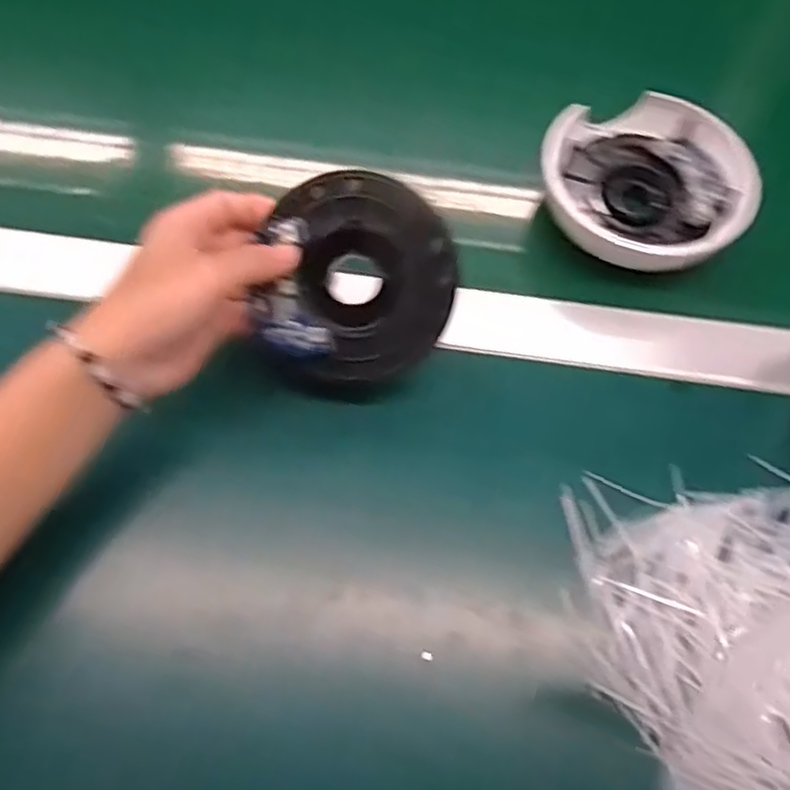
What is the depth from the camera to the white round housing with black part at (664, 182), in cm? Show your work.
Edge pixels: (542, 181), (761, 181)
Actual size across the view ≈ 13.2 cm
Size in pixels = 761 - 542 = 219 px
Focal length ≈ 710 px
Depth = focal length × actual size / size in pixels = 710 × 13.2 / 219 = 42.8 cm
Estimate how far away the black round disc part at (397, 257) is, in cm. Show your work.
Edge pixels: (354, 170), (354, 390)
Actual size across the view ≈ 11.1 cm
Size in pixels = 390 - 170 = 220 px
Depth = focal length × actual size / size in pixels = 710 × 11.1 / 220 = 35.8 cm
